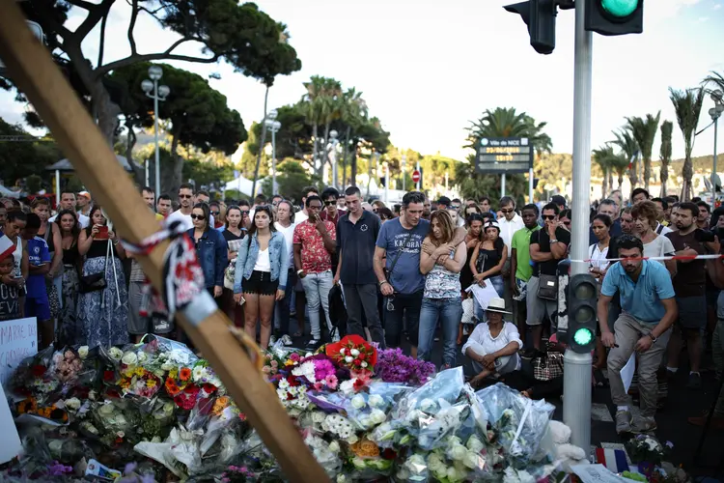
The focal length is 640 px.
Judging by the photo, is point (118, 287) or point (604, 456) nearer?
point (604, 456)

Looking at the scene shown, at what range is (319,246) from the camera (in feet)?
29.6

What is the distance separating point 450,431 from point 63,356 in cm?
290

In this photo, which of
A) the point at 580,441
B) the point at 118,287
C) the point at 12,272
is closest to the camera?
the point at 580,441

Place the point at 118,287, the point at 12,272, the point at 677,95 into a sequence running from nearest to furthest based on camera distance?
1. the point at 12,272
2. the point at 118,287
3. the point at 677,95

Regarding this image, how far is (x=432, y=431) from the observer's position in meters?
3.47

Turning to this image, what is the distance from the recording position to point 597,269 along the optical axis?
758 centimetres

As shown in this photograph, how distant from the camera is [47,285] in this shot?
7.90 meters

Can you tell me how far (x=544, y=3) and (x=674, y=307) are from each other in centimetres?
283

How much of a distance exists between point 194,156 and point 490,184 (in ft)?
134

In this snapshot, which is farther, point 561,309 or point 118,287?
point 118,287

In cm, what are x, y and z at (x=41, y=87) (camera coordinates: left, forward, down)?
(81, 162, -39)

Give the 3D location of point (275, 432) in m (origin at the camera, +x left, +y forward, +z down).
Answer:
(0.25, 1.86, 0.55)

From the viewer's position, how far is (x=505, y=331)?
692cm

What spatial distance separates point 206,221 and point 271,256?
37.1 inches

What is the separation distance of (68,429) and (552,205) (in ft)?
21.8

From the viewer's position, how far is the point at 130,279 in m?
8.02

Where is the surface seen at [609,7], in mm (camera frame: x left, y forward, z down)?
(-1585, 4113, -1498)

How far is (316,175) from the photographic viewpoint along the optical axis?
5594cm

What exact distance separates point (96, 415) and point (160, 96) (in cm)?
3060

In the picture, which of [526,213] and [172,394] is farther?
[526,213]

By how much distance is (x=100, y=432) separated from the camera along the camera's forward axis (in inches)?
173

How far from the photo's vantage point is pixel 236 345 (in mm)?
1817
